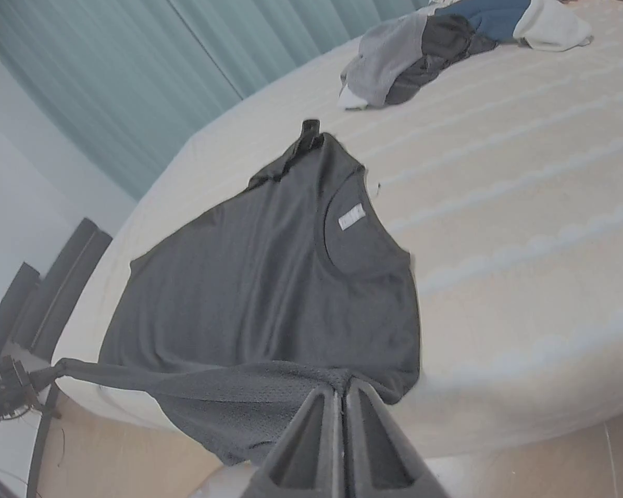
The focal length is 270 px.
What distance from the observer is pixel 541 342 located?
0.135 meters

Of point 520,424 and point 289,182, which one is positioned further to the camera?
point 289,182

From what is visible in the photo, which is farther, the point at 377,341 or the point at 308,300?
the point at 308,300

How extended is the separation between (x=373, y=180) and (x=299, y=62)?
1.535m

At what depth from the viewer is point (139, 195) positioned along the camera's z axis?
2.490m

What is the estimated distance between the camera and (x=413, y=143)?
0.329m

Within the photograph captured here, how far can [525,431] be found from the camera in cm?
13.4

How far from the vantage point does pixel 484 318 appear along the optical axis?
16.6 cm

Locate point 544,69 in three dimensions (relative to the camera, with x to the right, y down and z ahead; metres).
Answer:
(0.345, -0.273, 0.270)

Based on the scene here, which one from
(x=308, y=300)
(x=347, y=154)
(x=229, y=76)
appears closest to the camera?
(x=308, y=300)

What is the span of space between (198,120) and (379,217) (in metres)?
2.006

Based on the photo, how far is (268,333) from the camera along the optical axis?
267 millimetres

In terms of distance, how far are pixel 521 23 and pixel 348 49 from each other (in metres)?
0.801

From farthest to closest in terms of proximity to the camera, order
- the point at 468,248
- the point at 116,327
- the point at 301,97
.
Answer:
the point at 301,97
the point at 116,327
the point at 468,248

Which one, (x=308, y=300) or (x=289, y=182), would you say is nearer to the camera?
(x=308, y=300)

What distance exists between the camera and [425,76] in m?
0.408

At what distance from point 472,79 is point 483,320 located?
15.83 inches

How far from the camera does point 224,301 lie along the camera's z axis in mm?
340

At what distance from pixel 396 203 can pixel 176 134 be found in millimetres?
2186

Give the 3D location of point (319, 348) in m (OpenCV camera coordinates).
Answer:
(0.006, 0.087, 0.230)

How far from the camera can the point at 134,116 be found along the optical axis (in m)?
1.829

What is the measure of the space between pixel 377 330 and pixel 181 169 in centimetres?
112.8

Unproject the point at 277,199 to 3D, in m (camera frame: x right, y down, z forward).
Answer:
(-0.052, -0.075, 0.408)
